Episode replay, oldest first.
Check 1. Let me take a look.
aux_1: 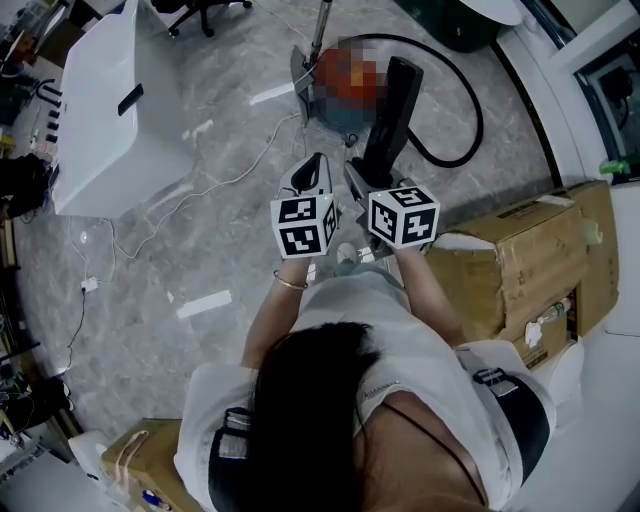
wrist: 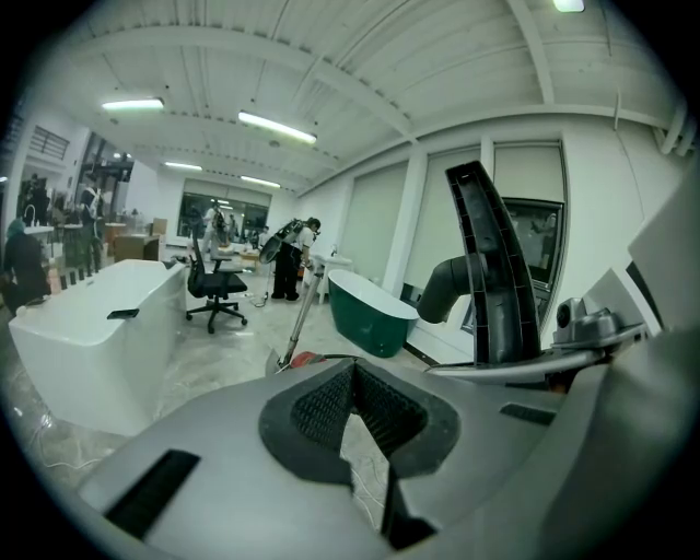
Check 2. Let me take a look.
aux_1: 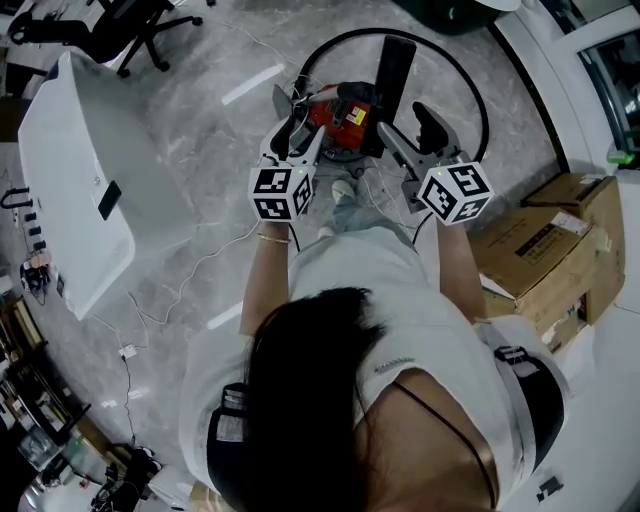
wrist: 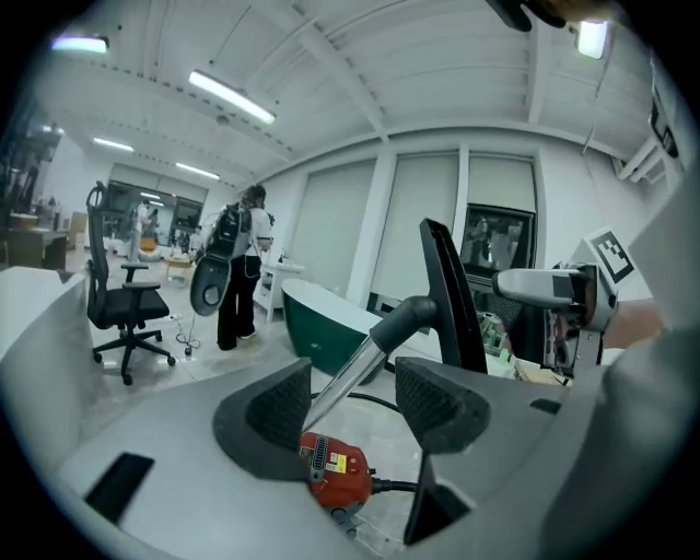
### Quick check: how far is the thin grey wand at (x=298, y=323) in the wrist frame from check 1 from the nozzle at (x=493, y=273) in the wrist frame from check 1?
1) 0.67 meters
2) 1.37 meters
1) 0.67 meters

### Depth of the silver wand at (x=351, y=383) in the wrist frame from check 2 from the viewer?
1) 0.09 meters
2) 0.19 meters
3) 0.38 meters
2) 0.19 meters

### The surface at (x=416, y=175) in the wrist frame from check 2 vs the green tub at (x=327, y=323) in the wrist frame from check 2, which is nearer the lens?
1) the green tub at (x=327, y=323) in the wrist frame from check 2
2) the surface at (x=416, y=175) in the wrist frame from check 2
1) the green tub at (x=327, y=323) in the wrist frame from check 2

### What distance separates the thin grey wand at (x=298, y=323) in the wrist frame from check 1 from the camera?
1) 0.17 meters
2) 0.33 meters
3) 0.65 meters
3) 0.65 meters

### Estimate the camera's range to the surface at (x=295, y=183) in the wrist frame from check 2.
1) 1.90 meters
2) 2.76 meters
2) 2.76 meters

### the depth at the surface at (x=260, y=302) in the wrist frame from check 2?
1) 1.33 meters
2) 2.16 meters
2) 2.16 meters

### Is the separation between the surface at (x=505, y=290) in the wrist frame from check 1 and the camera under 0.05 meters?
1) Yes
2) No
2) No

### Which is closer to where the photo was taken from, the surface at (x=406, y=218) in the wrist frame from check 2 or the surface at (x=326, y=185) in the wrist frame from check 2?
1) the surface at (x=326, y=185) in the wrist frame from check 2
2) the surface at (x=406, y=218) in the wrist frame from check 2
2) the surface at (x=406, y=218) in the wrist frame from check 2

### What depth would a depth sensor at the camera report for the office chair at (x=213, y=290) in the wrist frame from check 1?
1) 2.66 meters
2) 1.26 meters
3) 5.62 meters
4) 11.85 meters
2) 1.26 meters

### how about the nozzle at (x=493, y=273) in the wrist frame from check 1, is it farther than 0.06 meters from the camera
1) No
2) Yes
2) Yes

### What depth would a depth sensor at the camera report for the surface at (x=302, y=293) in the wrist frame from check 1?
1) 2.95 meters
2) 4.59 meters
1) 2.95 meters

